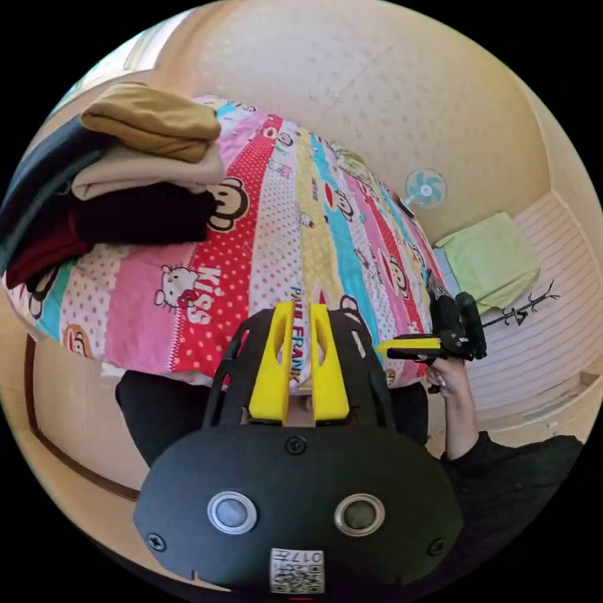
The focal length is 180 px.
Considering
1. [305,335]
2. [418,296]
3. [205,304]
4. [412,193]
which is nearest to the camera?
[205,304]

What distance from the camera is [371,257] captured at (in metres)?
0.614

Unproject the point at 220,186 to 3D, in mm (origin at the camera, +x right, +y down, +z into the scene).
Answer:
(-213, -302, 357)

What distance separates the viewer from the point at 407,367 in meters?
0.472

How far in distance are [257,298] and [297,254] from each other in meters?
0.158

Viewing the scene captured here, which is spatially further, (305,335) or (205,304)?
(305,335)

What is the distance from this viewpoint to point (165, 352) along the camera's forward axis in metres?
0.201

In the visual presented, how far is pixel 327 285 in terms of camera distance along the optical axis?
40.8cm

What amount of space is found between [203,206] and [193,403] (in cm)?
33.5

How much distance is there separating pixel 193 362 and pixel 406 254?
1.014 meters

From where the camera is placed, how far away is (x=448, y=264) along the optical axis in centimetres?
178.6

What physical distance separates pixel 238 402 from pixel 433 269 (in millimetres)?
1411

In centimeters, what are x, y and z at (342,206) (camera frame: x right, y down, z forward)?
(15.2, -40.8, 65.0)

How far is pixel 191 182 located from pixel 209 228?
109 millimetres

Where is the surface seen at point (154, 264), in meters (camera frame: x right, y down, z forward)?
(-0.238, -0.067, 0.217)

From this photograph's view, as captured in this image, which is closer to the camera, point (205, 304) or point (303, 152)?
point (205, 304)

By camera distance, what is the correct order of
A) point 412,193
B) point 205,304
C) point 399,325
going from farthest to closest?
point 412,193 → point 399,325 → point 205,304

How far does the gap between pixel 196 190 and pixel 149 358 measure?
0.916 feet

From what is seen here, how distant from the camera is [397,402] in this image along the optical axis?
1.663 feet

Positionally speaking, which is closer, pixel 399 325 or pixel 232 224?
pixel 232 224

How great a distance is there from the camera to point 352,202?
2.415ft

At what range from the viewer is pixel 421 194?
3.847 ft

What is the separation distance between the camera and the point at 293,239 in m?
0.408
